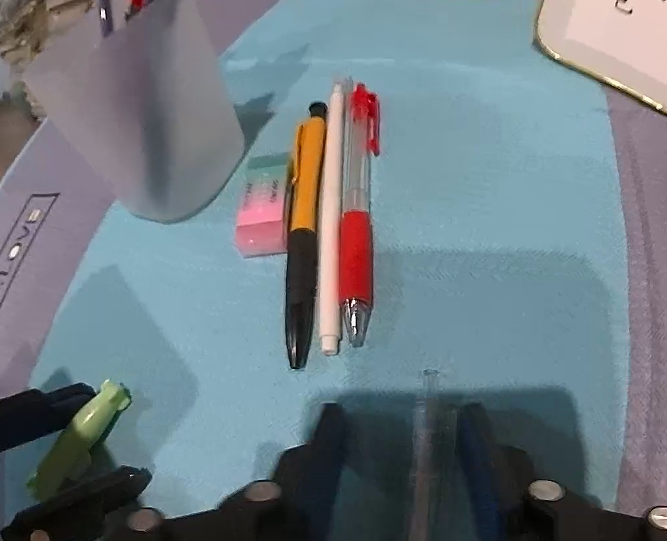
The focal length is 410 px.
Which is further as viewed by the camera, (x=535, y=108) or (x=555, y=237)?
(x=535, y=108)

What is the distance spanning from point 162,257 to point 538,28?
0.25 metres

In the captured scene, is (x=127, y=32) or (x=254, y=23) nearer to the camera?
(x=127, y=32)

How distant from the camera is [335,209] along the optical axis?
162 millimetres

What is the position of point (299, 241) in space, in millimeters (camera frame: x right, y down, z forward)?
(-13, -11, 155)

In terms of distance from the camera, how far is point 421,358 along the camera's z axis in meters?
0.13

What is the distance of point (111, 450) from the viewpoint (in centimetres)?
13.4

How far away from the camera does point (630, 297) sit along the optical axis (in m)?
0.13

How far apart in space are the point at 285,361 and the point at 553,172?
0.460 ft

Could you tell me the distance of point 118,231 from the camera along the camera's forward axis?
19.0 centimetres

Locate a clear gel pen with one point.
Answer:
(426,453)

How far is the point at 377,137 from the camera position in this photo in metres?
0.18

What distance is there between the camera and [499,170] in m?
0.17

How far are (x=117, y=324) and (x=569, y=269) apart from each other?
0.622 feet

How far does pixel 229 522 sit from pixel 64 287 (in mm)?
172

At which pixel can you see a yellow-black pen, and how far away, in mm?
(301, 229), 158 mm

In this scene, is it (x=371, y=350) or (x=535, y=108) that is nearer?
(x=371, y=350)

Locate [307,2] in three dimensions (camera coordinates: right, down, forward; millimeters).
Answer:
(-31, -226, 289)

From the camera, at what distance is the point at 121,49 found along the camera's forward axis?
0.11 m
